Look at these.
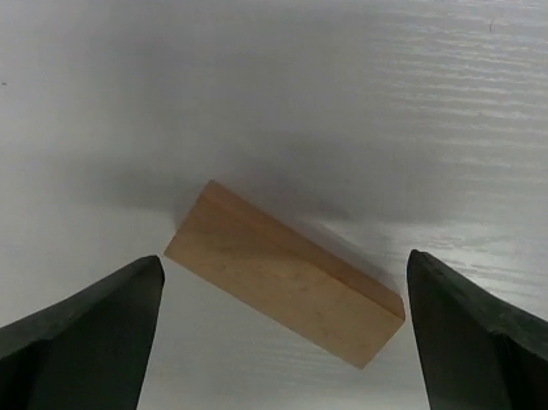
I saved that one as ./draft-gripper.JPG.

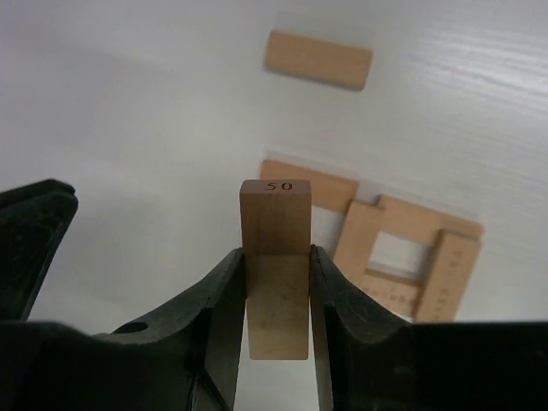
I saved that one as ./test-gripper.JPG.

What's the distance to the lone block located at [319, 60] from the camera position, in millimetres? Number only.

262

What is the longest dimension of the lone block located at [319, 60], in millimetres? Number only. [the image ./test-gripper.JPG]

76

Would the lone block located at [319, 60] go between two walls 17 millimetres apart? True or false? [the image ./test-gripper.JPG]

false

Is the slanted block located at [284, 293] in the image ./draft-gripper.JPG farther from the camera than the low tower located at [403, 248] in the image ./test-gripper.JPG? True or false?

false

